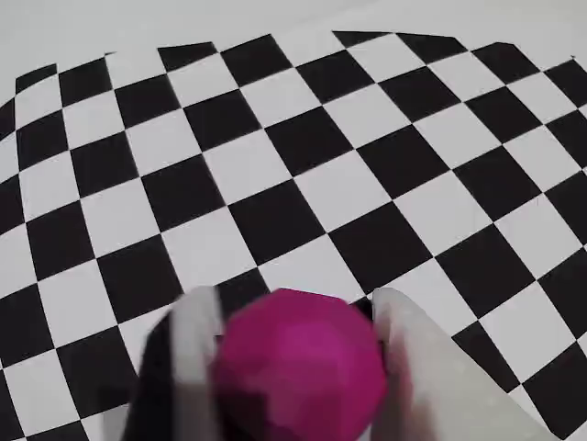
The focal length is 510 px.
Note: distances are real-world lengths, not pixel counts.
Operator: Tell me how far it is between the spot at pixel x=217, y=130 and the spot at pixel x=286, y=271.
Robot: 5.1 cm.
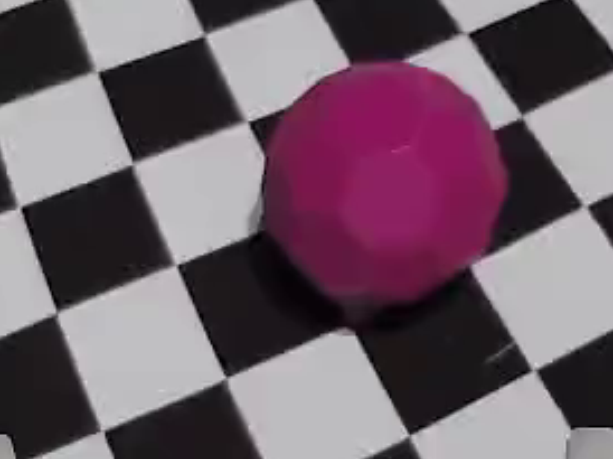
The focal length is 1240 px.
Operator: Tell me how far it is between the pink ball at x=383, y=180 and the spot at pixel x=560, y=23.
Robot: 6.3 cm.
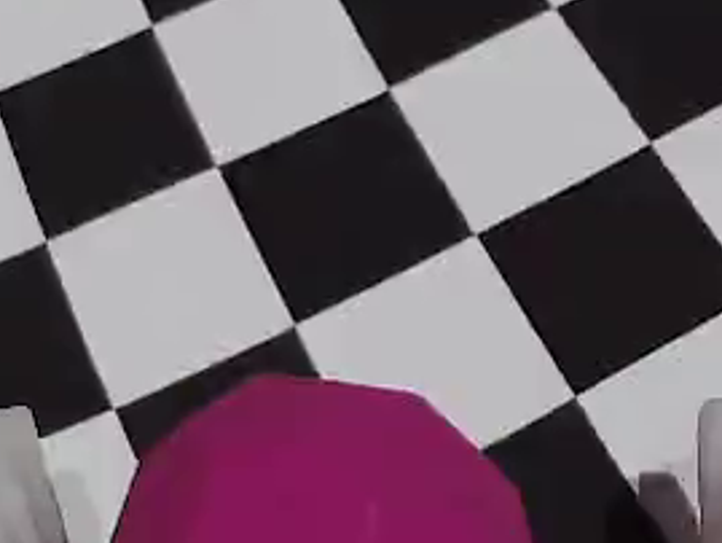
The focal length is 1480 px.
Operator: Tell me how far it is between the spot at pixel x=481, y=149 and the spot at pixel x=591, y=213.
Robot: 1.4 cm.
